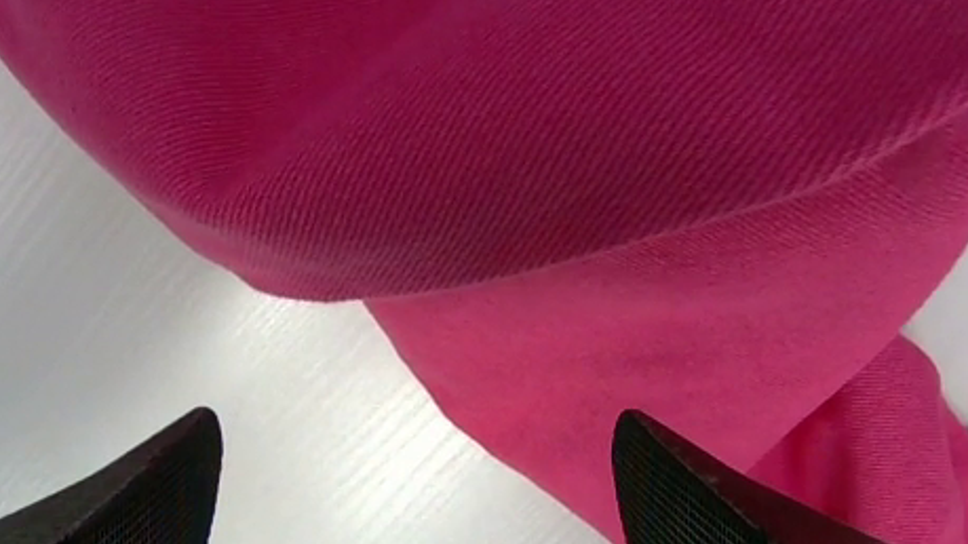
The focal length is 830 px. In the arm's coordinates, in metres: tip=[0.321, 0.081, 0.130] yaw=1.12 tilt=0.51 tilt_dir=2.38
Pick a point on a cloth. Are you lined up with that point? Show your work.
Cloth: pixel (652, 157)
Where the gripper would land: (352, 243)
Error right in the picture ~ 0.026 m
Error up in the picture ~ 0.055 m
Picture right, in the arm's axes = (cos(yaw), sin(yaw)) = (cos(1.12), sin(1.12)) = (0.436, 0.900)
Picture up, in the arm's axes = (-sin(yaw), cos(yaw)) = (-0.900, 0.436)
Move = error right * picture right + error up * picture up = 0.026 * (0.436, 0.900) + 0.055 * (-0.900, 0.436) = (-0.038, 0.047) m
Target = tip + move = (0.321, 0.081) + (-0.038, 0.047) = (0.283, 0.128) m
Distance to move = sqrt((-0.038)**2 + 0.047**2) = 0.060 m
Lined up (within 0.02 m)? 0.060 >= 0.02, so no
